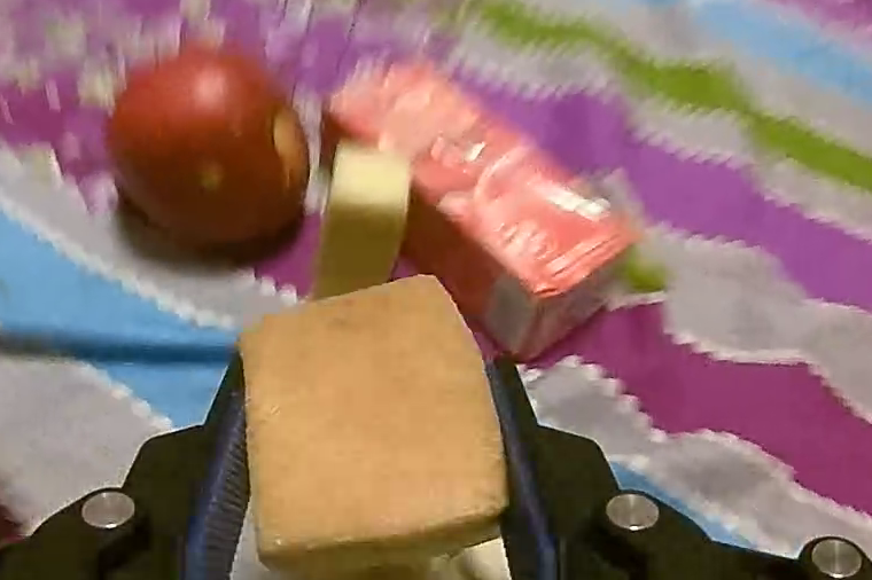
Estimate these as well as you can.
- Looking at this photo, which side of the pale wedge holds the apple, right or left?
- Left.
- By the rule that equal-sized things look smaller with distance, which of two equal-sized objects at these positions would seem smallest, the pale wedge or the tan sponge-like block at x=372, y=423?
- The pale wedge.
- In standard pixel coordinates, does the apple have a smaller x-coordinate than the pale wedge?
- Yes.
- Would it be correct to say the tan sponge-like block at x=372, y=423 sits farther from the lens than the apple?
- No.
